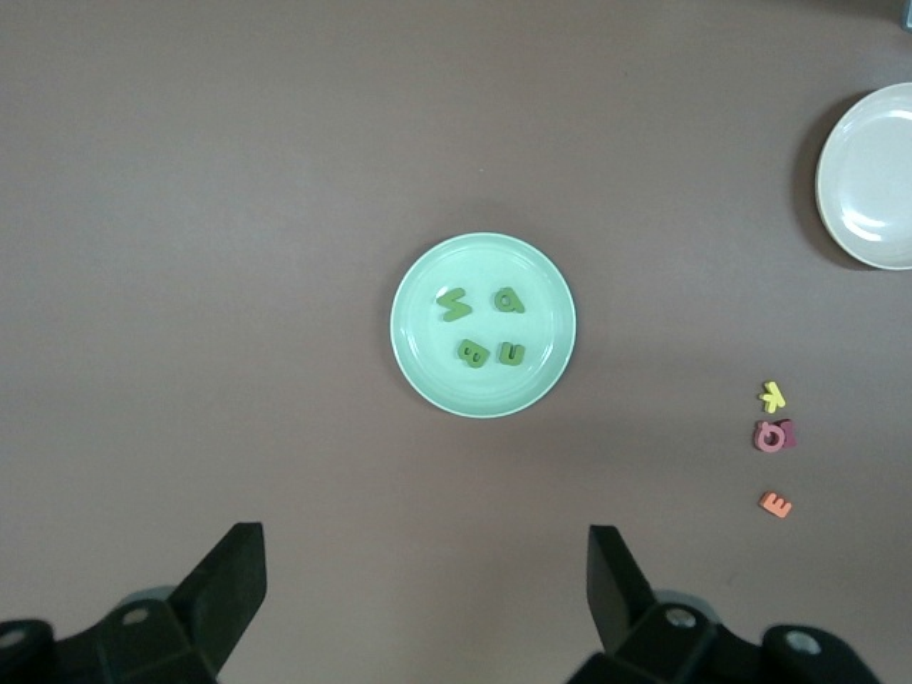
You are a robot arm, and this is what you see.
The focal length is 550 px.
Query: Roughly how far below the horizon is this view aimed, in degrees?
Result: 83°
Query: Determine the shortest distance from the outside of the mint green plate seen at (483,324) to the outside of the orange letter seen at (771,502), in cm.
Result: 29.6cm
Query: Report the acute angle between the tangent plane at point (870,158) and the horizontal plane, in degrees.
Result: 2°
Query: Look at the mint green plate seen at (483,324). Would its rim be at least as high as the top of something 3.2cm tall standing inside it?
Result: nope
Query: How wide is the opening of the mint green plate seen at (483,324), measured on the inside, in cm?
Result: 18.8cm
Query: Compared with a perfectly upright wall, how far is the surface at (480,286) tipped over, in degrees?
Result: 89°
